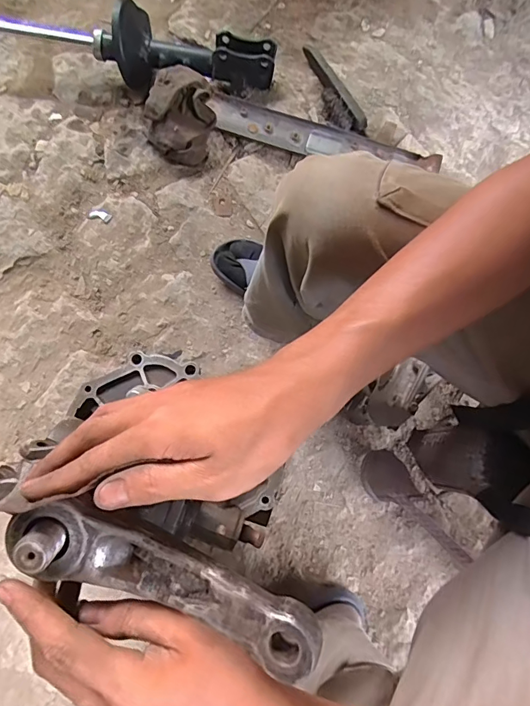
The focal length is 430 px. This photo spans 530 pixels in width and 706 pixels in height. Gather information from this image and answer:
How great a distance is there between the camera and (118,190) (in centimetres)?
85.4

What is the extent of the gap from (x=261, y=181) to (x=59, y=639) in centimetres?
81.2

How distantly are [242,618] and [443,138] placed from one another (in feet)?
3.214

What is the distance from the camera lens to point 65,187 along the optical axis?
33.62 inches

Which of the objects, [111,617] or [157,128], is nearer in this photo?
[111,617]

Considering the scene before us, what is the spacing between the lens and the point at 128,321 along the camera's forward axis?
0.814 metres

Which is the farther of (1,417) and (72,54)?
(72,54)

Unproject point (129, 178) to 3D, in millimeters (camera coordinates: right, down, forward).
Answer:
(-278, -358, 859)

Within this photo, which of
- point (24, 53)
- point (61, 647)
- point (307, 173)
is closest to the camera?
point (61, 647)

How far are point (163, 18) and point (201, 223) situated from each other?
1.636 feet

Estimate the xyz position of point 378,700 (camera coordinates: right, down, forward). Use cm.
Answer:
(8.8, 27.1, 36.0)

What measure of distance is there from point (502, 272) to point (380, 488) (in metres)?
0.524

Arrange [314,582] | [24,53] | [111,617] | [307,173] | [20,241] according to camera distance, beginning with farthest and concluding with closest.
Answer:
1. [24,53]
2. [20,241]
3. [314,582]
4. [307,173]
5. [111,617]

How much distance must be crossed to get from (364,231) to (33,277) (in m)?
0.738

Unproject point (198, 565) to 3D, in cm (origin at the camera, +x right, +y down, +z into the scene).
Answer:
(-3.6, 11.5, 24.2)

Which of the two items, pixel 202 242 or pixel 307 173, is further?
pixel 202 242

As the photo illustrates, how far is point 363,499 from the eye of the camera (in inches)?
30.08

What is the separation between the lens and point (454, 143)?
0.907 metres

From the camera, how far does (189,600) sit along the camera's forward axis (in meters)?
0.241

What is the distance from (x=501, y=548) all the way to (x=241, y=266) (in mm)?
546

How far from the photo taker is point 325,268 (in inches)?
14.06

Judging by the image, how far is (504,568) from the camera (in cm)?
39.1

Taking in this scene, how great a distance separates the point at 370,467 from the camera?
73.4 cm
